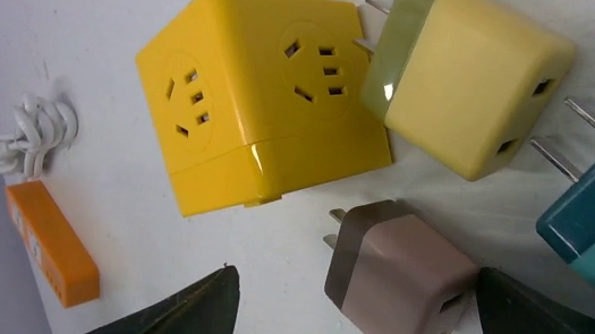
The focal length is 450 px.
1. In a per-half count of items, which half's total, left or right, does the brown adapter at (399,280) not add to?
Left.
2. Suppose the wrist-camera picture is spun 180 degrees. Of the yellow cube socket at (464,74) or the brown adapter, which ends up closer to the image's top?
The brown adapter.
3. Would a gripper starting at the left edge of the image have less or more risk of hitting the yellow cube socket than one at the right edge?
Less.
